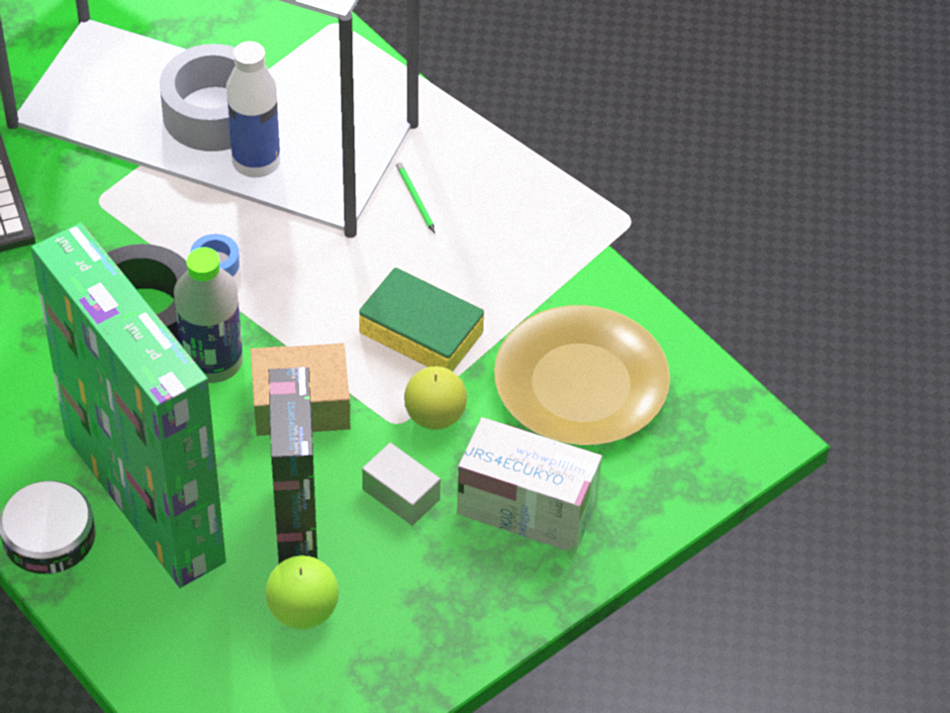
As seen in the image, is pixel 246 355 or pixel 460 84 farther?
pixel 460 84

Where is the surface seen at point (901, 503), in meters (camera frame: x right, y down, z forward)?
(0.527, 0.182, 3.092)

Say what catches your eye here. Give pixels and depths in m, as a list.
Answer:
- bottle [209,316]: 2.329 m

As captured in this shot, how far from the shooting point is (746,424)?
7.856ft

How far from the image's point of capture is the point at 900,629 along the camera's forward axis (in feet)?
9.779

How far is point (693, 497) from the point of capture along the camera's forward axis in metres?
2.341

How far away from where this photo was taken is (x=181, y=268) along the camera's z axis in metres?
2.434

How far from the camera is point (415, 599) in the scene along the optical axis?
89.15 inches

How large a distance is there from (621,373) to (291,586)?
42.0cm

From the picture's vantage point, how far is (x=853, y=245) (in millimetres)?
3349

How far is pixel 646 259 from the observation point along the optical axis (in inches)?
130.89

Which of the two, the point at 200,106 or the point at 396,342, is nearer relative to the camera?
the point at 396,342

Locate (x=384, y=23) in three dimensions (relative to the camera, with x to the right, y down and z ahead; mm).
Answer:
(-130, -477, 3585)

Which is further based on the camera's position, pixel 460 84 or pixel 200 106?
pixel 460 84

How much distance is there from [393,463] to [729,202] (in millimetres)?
1198

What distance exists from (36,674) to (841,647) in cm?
94.7

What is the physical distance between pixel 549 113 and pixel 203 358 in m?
1.211

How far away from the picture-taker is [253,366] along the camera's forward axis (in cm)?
236.0
